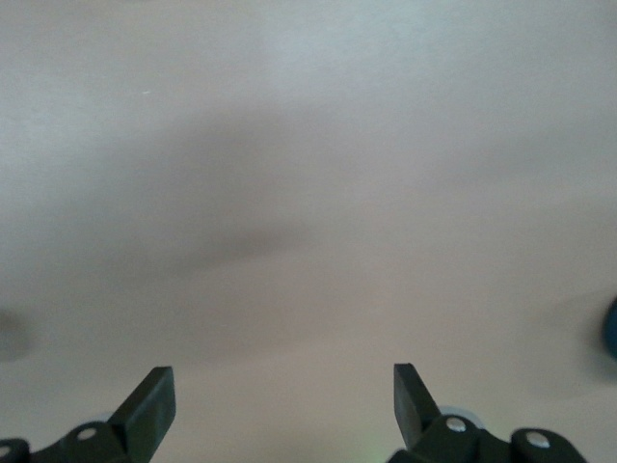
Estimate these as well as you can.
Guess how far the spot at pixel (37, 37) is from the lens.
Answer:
approximately 34 cm
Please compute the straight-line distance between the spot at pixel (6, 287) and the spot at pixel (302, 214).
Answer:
approximately 36 cm
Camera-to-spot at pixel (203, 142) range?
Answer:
approximately 38 cm
